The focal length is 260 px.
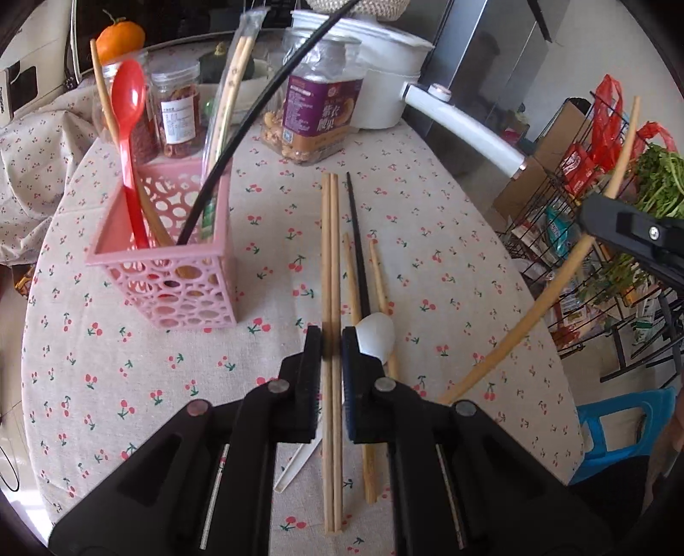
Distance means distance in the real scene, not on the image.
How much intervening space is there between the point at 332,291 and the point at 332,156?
0.843 feet

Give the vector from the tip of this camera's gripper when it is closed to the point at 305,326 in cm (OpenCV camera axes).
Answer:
(-1.9, 0.9, 6.8)

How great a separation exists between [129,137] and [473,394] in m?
0.316

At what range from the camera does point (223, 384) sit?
16.0 cm

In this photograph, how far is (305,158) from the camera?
11.57 inches

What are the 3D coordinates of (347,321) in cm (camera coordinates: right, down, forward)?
(1.4, 4.2, 20.7)

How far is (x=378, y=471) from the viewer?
0.468 feet

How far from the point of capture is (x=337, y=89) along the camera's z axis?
23.2 centimetres

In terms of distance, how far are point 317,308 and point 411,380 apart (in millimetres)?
96

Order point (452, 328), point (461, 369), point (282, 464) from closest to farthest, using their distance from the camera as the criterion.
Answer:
point (282, 464) → point (461, 369) → point (452, 328)

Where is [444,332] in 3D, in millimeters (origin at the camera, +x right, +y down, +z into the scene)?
(104, 58, 218)

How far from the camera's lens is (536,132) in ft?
5.425

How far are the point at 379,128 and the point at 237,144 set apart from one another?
35.6cm

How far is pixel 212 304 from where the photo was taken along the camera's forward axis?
0.151m

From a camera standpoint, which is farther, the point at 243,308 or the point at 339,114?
the point at 339,114

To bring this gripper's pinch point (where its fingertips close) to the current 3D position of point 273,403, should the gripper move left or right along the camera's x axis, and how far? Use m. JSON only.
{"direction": "left", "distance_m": 0.017}

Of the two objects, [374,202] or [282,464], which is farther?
[374,202]

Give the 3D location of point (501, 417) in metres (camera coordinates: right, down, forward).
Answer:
(0.156, 0.135, 0.173)

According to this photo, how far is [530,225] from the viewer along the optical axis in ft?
1.374

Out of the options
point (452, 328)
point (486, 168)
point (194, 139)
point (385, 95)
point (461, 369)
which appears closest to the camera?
point (461, 369)

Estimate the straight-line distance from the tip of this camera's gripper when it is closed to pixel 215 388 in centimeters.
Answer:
9.7

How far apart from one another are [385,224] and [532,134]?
2.641 m

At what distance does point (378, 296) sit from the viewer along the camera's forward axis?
0.737 feet

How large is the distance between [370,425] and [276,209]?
228 mm

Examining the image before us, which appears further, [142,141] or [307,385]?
[142,141]

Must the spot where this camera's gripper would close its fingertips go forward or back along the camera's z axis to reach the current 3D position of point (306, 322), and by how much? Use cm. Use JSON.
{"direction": "forward", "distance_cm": 6.9}

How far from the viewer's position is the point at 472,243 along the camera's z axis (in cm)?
29.4
